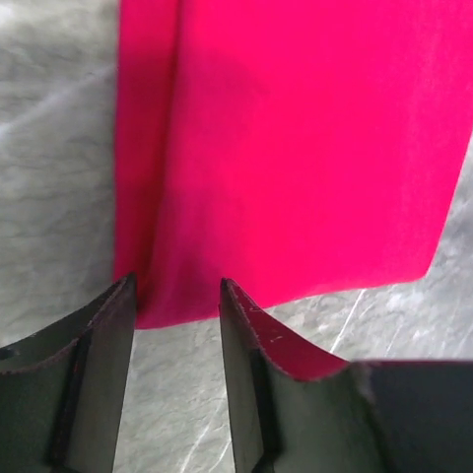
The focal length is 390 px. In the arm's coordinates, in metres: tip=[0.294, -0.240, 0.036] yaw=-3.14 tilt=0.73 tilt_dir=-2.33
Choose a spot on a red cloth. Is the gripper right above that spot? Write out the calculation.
Red cloth: pixel (294, 133)
Where the gripper would land: (161, 271)
Offset right in the image ≈ 0.068 m
Offset up in the image ≈ 0.053 m
Image right, in the arm's axes = (cos(yaw), sin(yaw)) = (cos(-3.14), sin(-3.14)) = (-1.000, -0.002)
Image up, in the arm's axes = (-sin(yaw), cos(yaw)) = (0.002, -1.000)
Move = offset right * image right + offset up * image up = 0.068 * (-1.000, -0.002) + 0.053 * (0.002, -1.000) = (-0.068, -0.053) m
Goal = tip + move = (0.294, -0.240) + (-0.068, -0.053) = (0.226, -0.293) m
Length of the move = sqrt((-0.068)^2 + (-0.053)^2) = 0.086 m
Lined up (within 0.02 m)? 0.086 >= 0.02, so no
